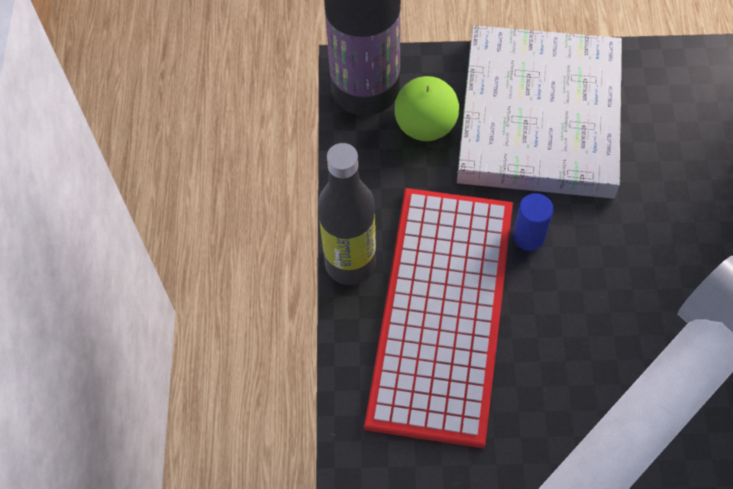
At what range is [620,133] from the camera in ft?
4.175

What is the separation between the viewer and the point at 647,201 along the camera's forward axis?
1.227 m

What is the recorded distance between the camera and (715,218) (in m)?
1.214

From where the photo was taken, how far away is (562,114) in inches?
49.17

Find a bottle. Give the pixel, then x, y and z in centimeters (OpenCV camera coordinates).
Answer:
(347,219), at (-2.0, -2.6, 105.3)

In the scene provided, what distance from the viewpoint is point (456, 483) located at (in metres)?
1.074

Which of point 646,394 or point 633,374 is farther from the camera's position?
point 633,374

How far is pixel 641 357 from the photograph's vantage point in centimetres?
113.5

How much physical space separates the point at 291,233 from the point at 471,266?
108.7 cm

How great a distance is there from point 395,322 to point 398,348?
1.24 inches

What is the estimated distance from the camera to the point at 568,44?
1.298m

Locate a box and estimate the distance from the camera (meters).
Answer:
(542, 112), 1.251 meters

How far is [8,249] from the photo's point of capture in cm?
117.9

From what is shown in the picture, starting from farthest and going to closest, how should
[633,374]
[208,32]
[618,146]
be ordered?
[208,32]
[618,146]
[633,374]

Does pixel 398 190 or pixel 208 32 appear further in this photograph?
pixel 208 32

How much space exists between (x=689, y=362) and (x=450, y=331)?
50.1 cm

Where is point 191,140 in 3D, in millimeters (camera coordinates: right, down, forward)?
(-403, -238, 2338)

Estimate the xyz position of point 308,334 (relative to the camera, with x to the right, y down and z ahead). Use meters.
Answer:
(-0.121, 0.186, 2.110)

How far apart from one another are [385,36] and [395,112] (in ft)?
0.360
